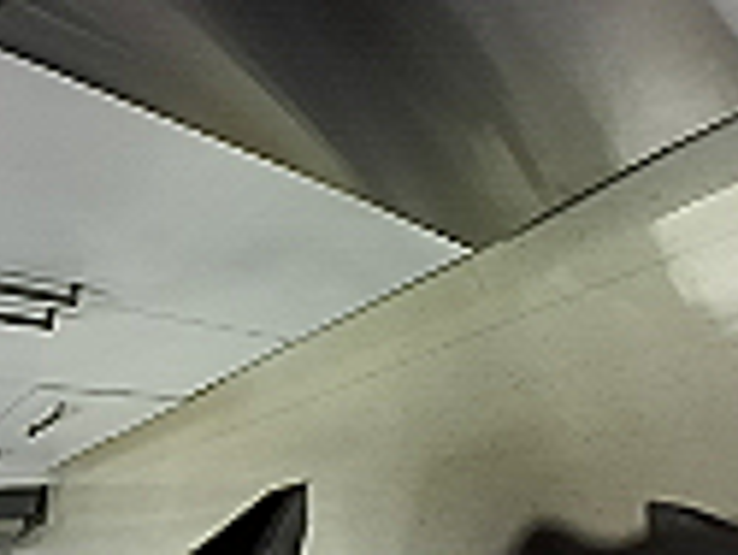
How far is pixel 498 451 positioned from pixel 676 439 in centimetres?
26.0

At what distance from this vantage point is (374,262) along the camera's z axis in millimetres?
856

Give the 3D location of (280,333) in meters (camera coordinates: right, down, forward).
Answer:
(-0.179, 0.114, 1.098)

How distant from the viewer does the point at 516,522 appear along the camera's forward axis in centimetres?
79.1

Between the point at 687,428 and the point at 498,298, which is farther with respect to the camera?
the point at 498,298

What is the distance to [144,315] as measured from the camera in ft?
3.139

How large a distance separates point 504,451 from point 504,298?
0.820 feet

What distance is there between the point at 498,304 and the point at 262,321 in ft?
1.445

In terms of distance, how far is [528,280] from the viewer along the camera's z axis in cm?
87.6

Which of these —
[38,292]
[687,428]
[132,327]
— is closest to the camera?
[687,428]

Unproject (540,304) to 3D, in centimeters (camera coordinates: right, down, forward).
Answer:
(27.7, 4.3, 85.0)

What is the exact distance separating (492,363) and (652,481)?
0.946 feet

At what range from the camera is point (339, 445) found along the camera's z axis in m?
1.103

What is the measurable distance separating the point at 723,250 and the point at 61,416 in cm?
158.0

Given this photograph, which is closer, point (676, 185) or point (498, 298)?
point (676, 185)

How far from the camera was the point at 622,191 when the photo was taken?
794mm

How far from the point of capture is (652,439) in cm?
69.8

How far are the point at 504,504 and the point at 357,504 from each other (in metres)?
0.324

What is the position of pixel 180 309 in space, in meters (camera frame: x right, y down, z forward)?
(-0.326, 0.056, 0.943)

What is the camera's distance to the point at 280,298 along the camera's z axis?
36.84 inches

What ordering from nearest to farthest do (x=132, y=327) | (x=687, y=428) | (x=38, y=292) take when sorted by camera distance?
(x=687, y=428), (x=38, y=292), (x=132, y=327)

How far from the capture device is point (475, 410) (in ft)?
2.914
